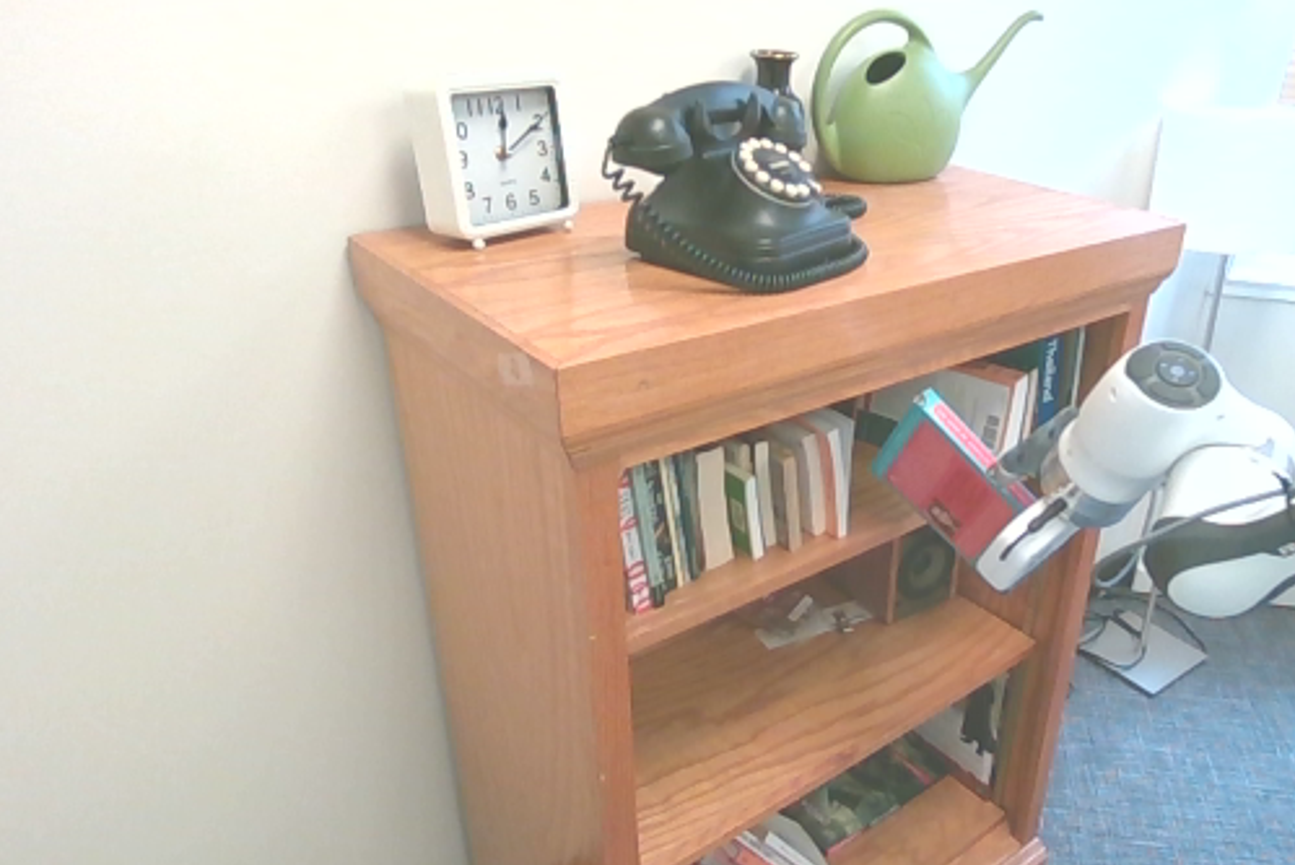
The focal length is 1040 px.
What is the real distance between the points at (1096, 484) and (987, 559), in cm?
12.2
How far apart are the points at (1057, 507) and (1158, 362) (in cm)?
16.3
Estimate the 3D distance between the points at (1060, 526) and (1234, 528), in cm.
18.2
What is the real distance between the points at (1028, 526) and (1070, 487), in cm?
4.7
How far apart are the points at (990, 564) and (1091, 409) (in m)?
0.175
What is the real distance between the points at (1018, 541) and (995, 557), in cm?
3.9
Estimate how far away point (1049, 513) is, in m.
0.890
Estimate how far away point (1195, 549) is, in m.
0.757
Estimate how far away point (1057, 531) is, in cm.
90.3
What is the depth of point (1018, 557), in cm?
89.5
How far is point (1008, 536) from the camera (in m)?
0.898
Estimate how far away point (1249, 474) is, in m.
0.783
